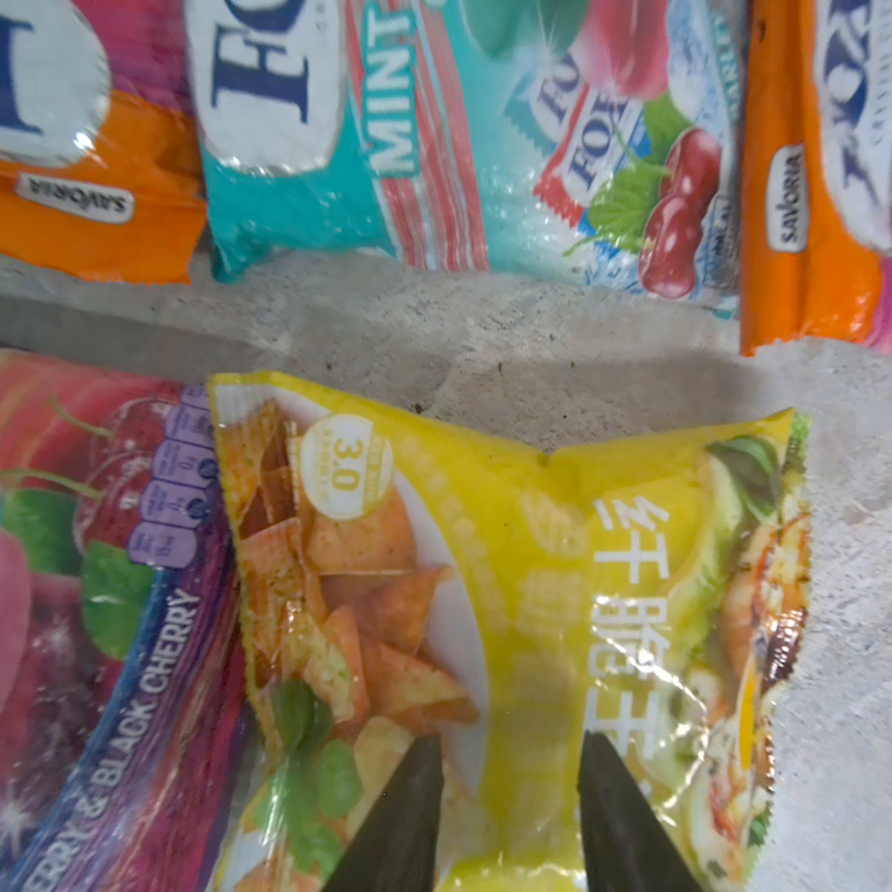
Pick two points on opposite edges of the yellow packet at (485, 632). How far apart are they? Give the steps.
True size ≈ 13.1 cm
Edges: (243, 632), (801, 632)
Size in pixels = 801 - 243 = 558 px
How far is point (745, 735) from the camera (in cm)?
11.0
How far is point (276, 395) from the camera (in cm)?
10.5
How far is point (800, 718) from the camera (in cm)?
15.3
